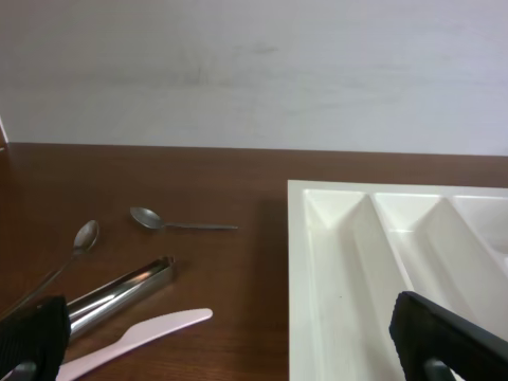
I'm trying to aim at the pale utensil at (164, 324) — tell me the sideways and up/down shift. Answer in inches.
left 2.3; down 6.3
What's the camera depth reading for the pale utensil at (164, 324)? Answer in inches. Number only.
11.6
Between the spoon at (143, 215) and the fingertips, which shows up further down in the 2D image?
the fingertips
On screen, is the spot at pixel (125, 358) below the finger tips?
yes
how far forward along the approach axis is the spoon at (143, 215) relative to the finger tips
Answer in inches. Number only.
11.6
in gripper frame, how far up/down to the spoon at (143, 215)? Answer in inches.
down 5.5
